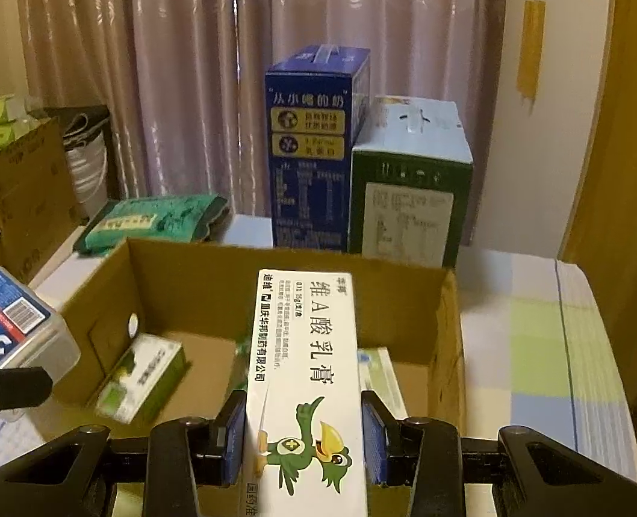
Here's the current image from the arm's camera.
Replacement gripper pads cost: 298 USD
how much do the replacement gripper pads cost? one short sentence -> The replacement gripper pads cost 298 USD.
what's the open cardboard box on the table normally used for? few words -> Storing or shipping items
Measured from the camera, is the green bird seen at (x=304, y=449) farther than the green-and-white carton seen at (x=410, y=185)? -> No.
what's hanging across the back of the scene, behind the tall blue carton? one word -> Curtain
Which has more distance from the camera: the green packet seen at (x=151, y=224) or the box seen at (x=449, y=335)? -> The green packet.
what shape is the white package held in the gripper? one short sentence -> It's a long, narrow rectangular box.
